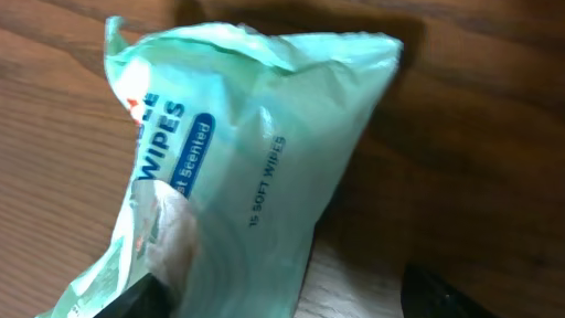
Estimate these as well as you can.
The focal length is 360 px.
Input: Estimate the camera's range to point (45, 36).
[A] 438 mm
[B] 800 mm
[C] 240 mm
[D] 131 mm
Output: D
Input: I'd like the distance from the camera to point (194, 139).
[A] 33 mm
[B] 113 mm
[C] 50 mm
[D] 75 mm
Output: D
Input: what's the real distance point (374, 226) to point (483, 18)
[A] 124 mm
[B] 59 mm
Output: B
Input: Compute the depth of point (428, 176) in camera coordinates.
[A] 93 mm
[B] 142 mm
Output: A
Input: What is the depth value of point (540, 103)?
[A] 85 mm
[B] 58 mm
Output: A
Input: What depth does the camera see point (503, 290) at?
[A] 89 mm
[B] 60 mm
[C] 41 mm
[D] 27 mm
Output: A
